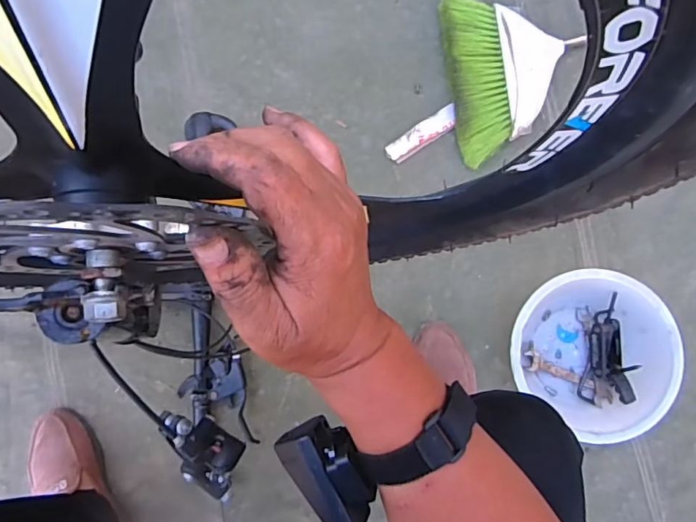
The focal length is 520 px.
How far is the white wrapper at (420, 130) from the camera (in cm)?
88.1
